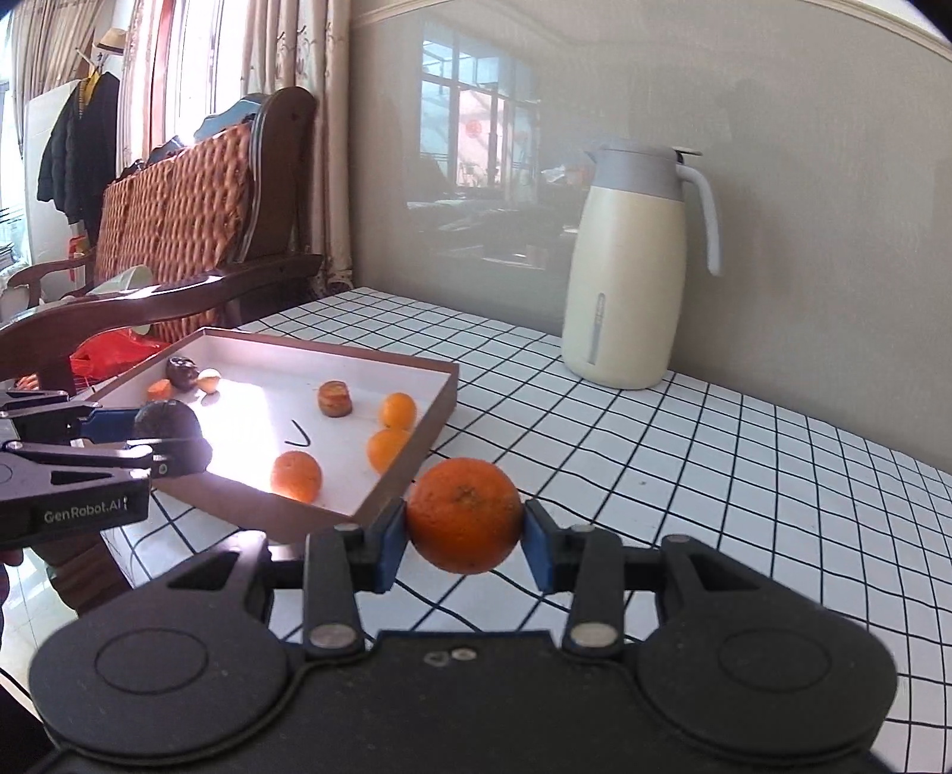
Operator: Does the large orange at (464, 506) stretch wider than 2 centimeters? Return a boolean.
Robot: true
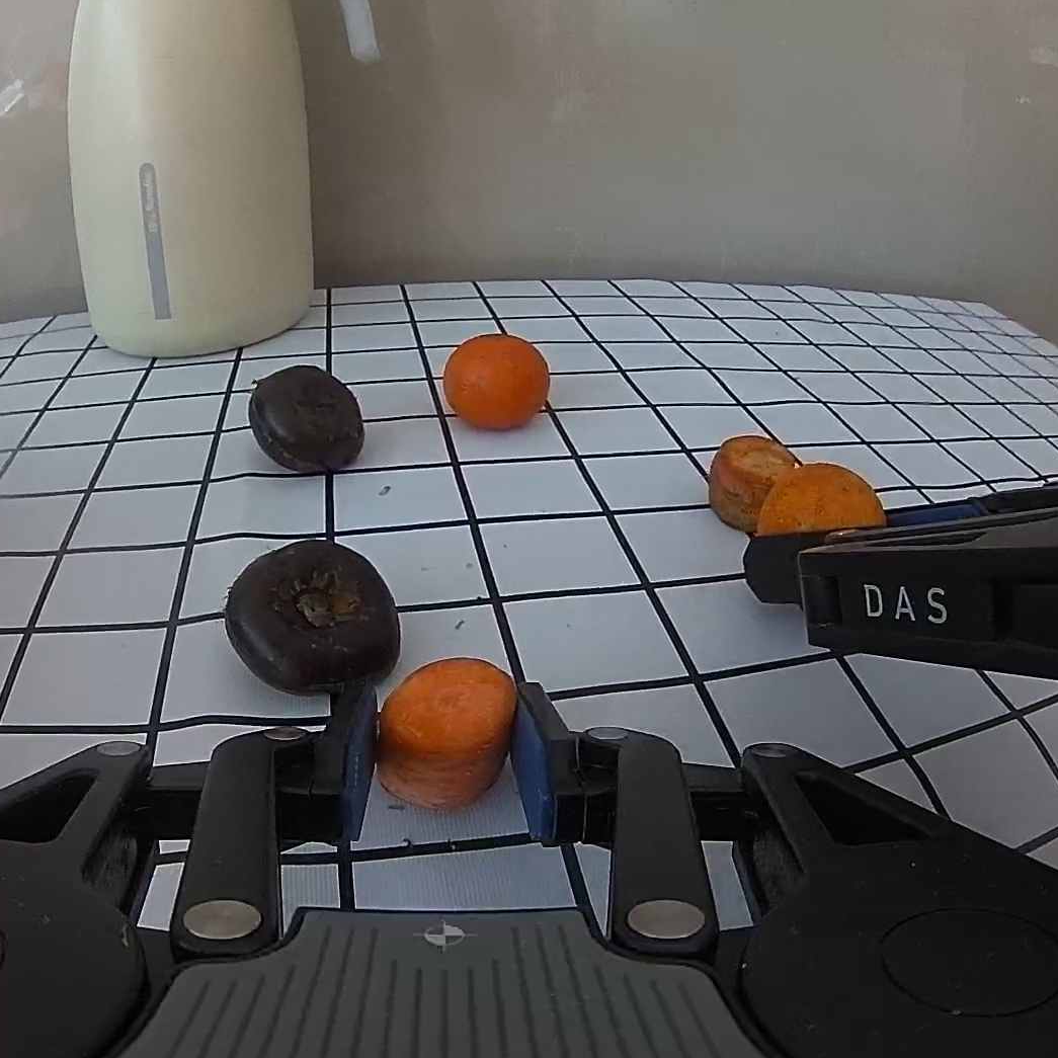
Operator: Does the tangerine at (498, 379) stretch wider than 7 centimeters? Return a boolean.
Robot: false
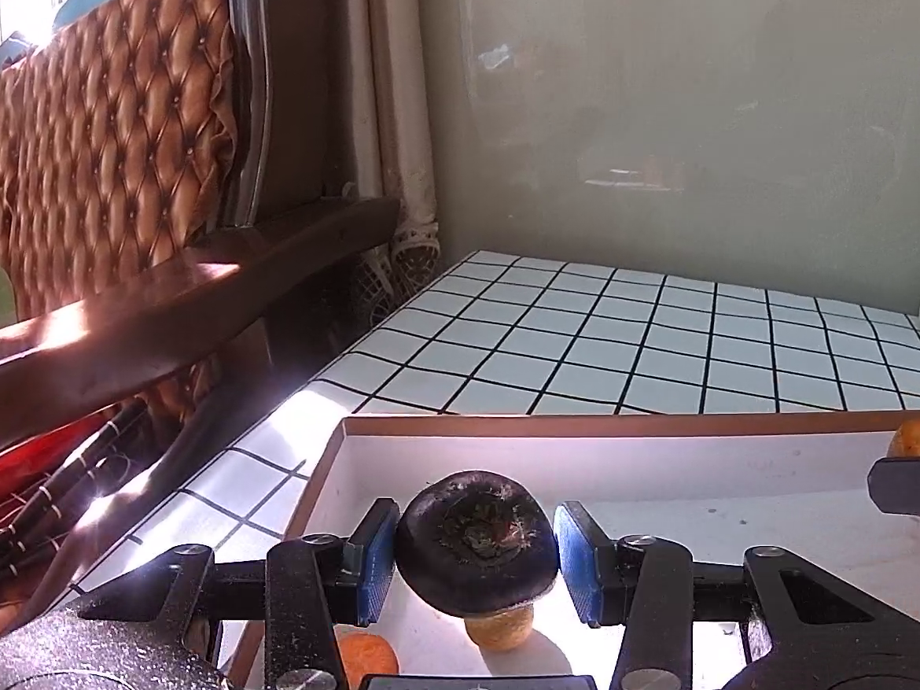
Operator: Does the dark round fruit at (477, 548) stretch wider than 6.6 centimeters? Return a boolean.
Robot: false
